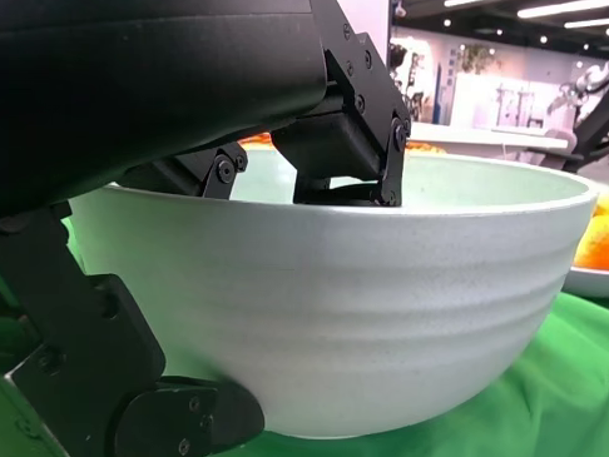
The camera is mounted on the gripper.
Question: Q: distance between the surface at x=489, y=140 and the surface at x=493, y=437 (millimetres)?
Answer: 1233 mm

Question: Pick the farther one: the surface at x=574, y=262 or the surface at x=424, y=437.
Answer: the surface at x=574, y=262

Question: Let me check the distance from the surface at x=424, y=437 to the surface at x=585, y=24. (Unit: millimetres)
Answer: 6470 mm

Question: What's the camera depth reading for the surface at x=531, y=15 (millimetres)?
Answer: 5358 mm

